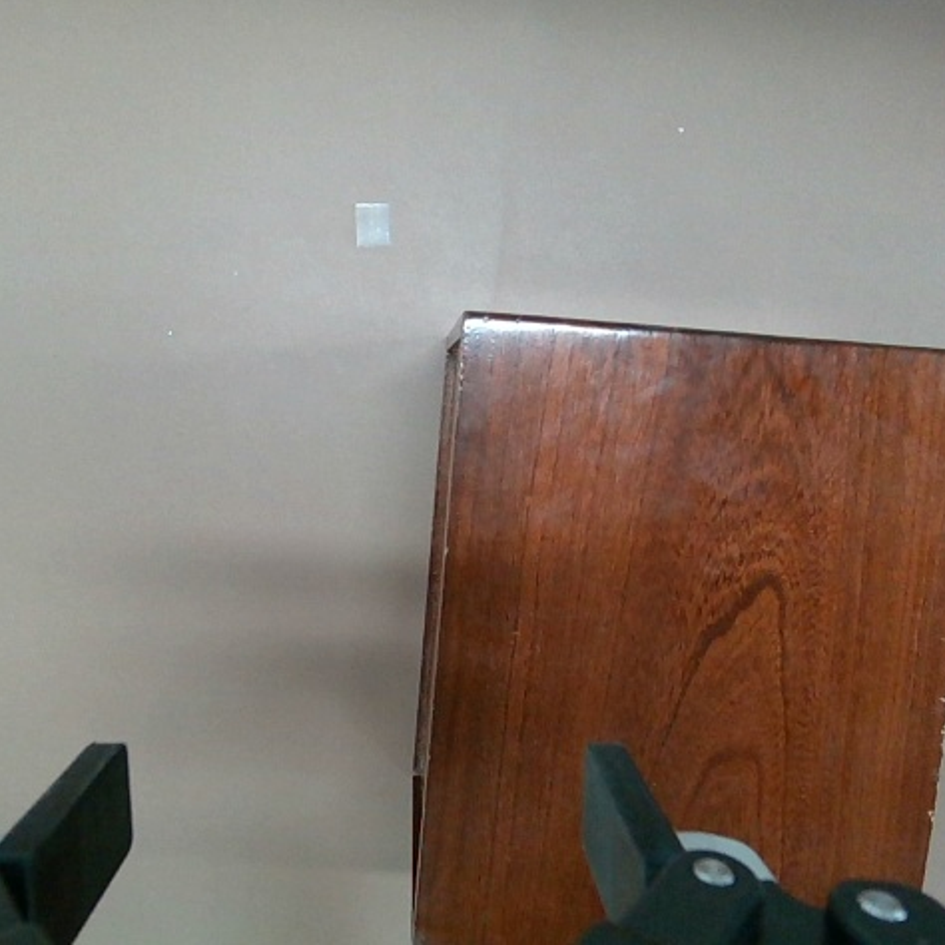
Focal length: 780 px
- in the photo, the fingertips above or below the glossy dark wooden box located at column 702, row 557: Below
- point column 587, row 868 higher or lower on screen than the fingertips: Lower
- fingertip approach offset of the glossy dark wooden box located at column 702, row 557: 20.6 centimetres
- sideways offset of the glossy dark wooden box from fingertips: Right 15.2 centimetres
